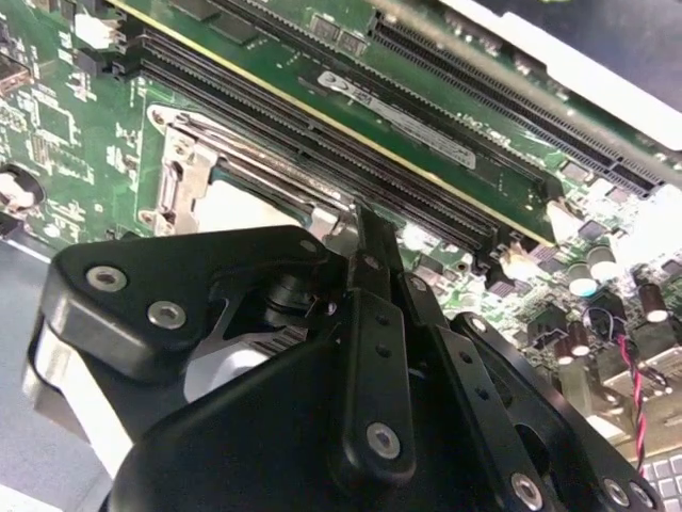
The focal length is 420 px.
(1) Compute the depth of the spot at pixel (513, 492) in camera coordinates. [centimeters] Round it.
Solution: 6 cm
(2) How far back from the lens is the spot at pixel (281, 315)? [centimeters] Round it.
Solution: 11 cm
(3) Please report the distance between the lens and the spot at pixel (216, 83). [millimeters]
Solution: 140 mm
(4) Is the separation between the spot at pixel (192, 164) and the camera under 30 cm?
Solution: yes
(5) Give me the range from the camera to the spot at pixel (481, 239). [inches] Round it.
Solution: 6 in
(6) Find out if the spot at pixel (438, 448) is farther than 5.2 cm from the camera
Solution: yes
